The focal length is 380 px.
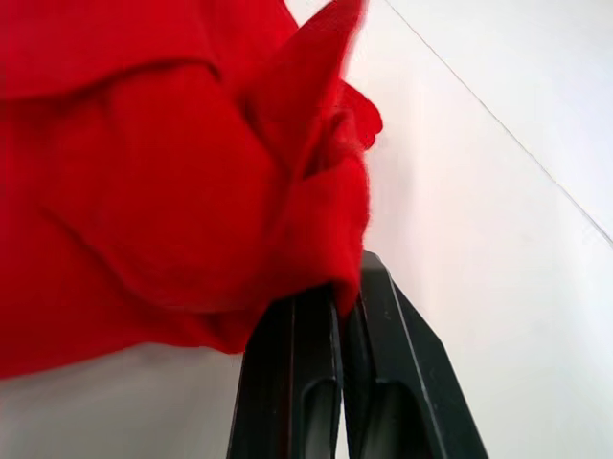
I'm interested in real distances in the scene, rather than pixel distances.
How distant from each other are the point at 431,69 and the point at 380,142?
0.065 meters

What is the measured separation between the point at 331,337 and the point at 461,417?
2.2 centimetres

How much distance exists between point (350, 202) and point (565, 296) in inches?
5.40

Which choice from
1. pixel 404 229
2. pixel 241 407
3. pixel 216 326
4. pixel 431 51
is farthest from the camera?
pixel 431 51

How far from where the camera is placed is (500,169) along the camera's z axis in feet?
0.589

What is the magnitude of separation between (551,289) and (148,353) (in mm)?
155

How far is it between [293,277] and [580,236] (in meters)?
0.167

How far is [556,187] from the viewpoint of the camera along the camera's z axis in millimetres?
183

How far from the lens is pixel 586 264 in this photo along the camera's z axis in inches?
6.55

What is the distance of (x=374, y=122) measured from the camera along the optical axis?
0.167 meters

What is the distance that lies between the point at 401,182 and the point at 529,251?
0.208ft

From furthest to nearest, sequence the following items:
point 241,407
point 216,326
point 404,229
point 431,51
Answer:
point 431,51, point 404,229, point 216,326, point 241,407

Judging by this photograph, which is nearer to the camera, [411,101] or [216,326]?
[216,326]

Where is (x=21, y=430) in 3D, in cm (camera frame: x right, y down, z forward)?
(-7.2, 5.2, 9.4)

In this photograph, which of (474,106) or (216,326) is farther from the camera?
(474,106)

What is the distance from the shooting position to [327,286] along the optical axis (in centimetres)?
6.6

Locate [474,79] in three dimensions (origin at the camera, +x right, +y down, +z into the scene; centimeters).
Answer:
(9.2, -8.1, 20.5)

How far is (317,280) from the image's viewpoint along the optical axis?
0.218ft

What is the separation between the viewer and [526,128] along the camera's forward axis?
0.197m

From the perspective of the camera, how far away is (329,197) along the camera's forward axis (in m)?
0.067

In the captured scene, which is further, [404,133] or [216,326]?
[404,133]

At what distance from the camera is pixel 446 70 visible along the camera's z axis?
0.202 metres

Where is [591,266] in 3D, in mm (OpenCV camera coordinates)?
(128, 18, 167)
